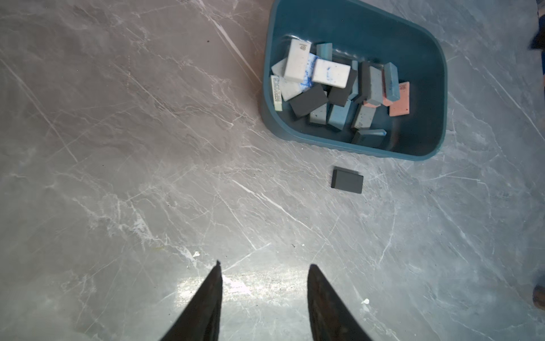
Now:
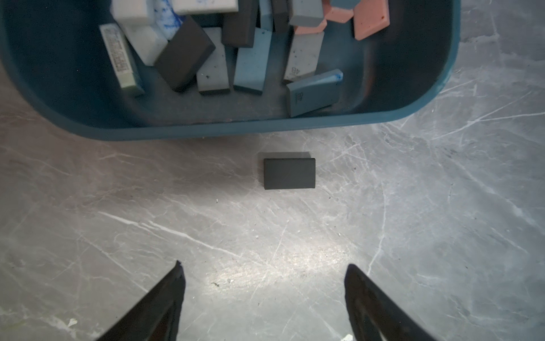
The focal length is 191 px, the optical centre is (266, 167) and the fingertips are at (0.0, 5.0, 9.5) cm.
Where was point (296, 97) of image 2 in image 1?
[361, 138]
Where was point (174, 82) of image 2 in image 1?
[301, 113]
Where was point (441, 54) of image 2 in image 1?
[438, 133]
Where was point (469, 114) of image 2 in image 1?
[440, 170]
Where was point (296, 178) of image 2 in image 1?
[352, 185]
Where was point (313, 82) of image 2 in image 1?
[371, 133]
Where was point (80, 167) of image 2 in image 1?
[228, 149]
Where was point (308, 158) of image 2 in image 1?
[359, 175]
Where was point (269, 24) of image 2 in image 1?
[352, 98]
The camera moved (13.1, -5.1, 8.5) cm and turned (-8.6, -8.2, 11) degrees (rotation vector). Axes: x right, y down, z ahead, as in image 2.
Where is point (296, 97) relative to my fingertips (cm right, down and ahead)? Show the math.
Same point in image 1: (361, 138)
Lens distortion: small
Corrected for the turn = (361, 138) rotated by (8.6, 8.2, -11) degrees = (392, 81)
Parallax in x = 392 - 296 = 96 px
Pixels from centre = 392 - 266 = 126 px
Depth = (focal length · move right - pixels from centre · move ahead) / parallax = (191 · 13.1 - 126 · 8.5) / 96 = (2502.1 - 1071) / 96 = 1431.1 / 96 = 14.9 cm
Right of the camera ≈ 2.4 cm
Down from the camera ≈ -5.1 cm
From the fingertips = (right, down, depth) - fingertips = (2.4, -5.1, 14.9) - (0.0, 5.0, 9.5) = (2.4, -10.1, 5.4) cm
Would the fingertips close on that exact spot? no
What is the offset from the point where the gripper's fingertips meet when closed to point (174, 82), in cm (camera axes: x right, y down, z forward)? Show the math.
Same point in image 1: (301, 113)
Lens distortion: small
Corrected for the turn = (301, 113) rotated by (8.6, 8.2, -11) degrees = (318, 69)
Parallax in x = 318 - 174 = 144 px
Pixels from centre = 318 - 266 = 52 px
Depth = (focal length · move right - pixels from centre · move ahead) / parallax = (191 · 13.1 - 52 · 8.5) / 144 = (2502.1 - 442) / 144 = 2060.1 / 144 = 14.3 cm
Right of the camera ≈ -6.9 cm
Down from the camera ≈ -6.0 cm
From the fingertips = (right, down, depth) - fingertips = (-6.9, -6.0, 14.3) - (0.0, 5.0, 9.5) = (-6.9, -11.0, 4.8) cm
Would the fingertips close on that exact spot? no
